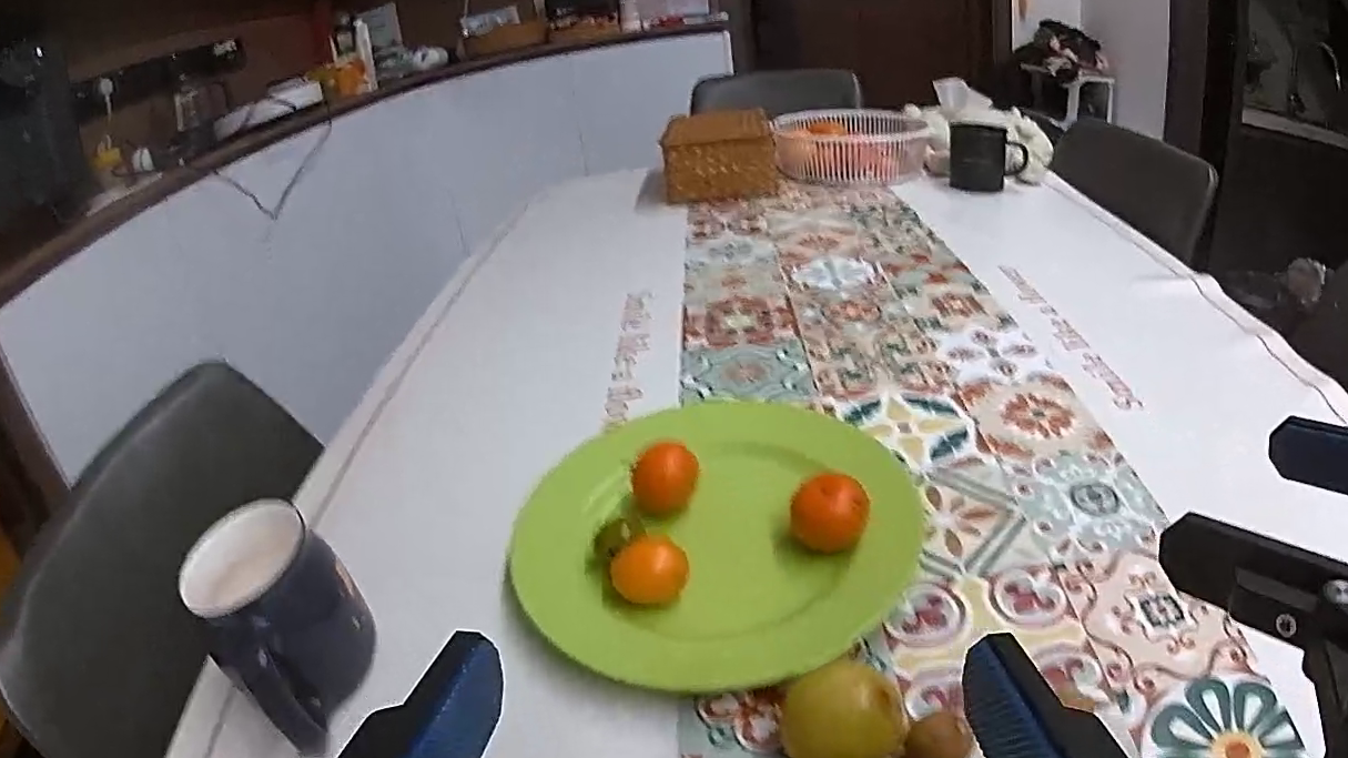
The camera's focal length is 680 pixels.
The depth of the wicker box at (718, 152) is 34.5 in.
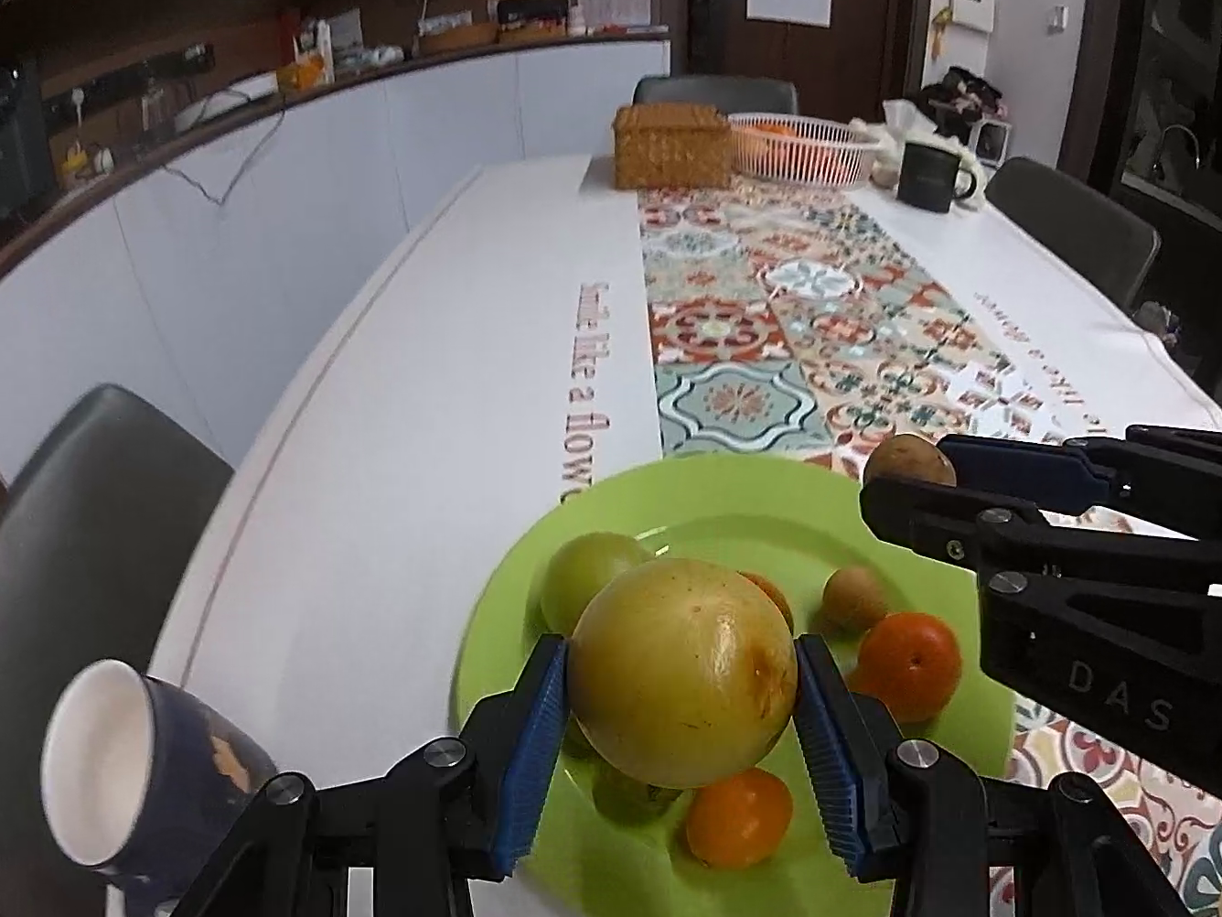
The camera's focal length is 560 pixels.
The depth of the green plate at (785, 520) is 10.3 in.
